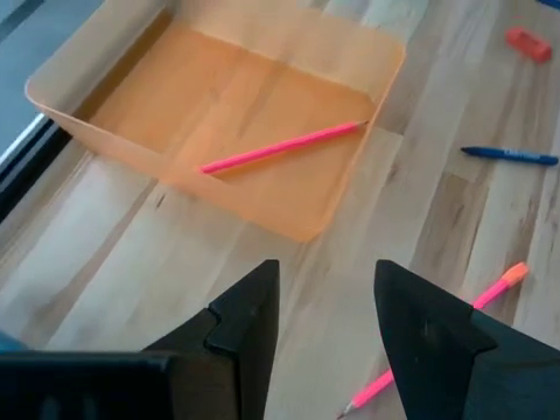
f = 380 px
depth order the spot at 529,193 vs the orange bin at 133,68 - farther ... orange bin at 133,68
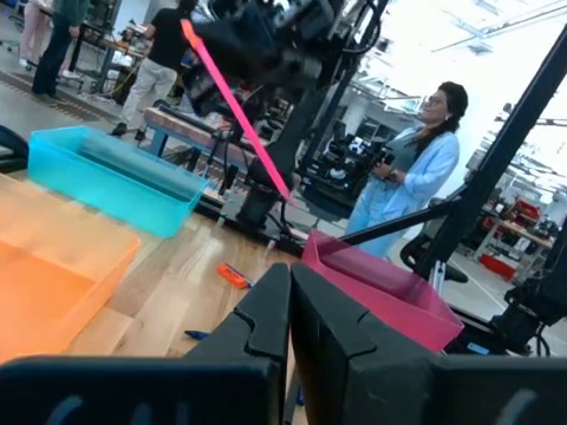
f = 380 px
depth order the spot at 79,169 vs the spot at 455,20 - farther ... spot at 455,20
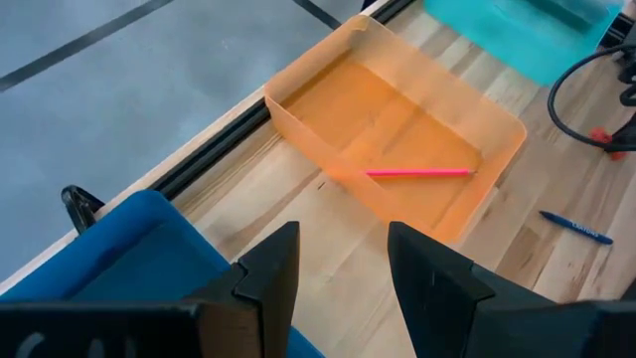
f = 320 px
depth order the spot at 44,219 vs the pink stick at 417,171 - farther ... spot at 44,219
